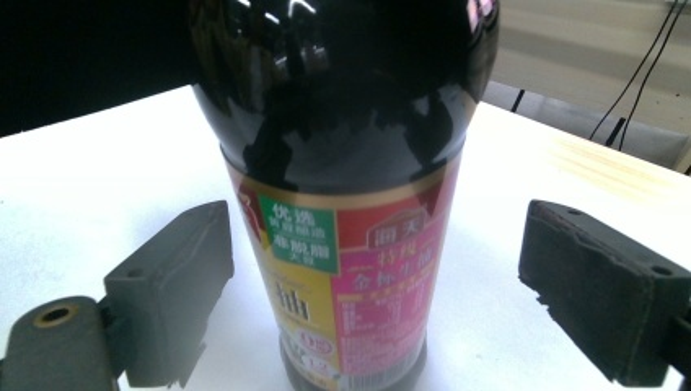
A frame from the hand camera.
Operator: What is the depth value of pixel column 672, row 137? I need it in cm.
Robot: Somewhere near 121.4 cm.
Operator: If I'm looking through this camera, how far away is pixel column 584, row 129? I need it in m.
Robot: 1.291 m or so.
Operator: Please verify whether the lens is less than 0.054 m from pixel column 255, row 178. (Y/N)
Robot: N
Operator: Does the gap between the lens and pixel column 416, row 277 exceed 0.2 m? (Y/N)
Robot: N
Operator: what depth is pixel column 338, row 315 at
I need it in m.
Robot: 0.095 m from the camera.
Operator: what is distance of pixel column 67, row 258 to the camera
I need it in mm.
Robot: Around 229 mm.
